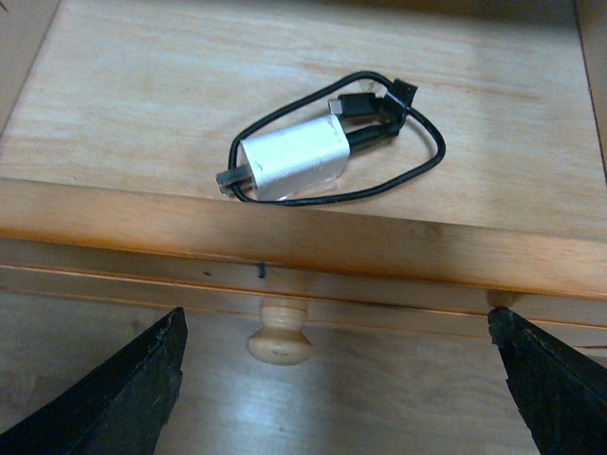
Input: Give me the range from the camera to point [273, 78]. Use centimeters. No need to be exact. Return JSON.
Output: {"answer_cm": 22}
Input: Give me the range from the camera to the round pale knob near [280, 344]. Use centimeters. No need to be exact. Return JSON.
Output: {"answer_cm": 12}
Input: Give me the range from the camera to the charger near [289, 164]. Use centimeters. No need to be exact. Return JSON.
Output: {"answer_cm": 17}
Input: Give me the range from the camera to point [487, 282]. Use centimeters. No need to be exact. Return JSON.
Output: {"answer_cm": 9}
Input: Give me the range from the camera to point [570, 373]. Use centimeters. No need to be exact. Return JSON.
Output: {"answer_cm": 7}
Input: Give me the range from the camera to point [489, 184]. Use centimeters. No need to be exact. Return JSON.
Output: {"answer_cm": 20}
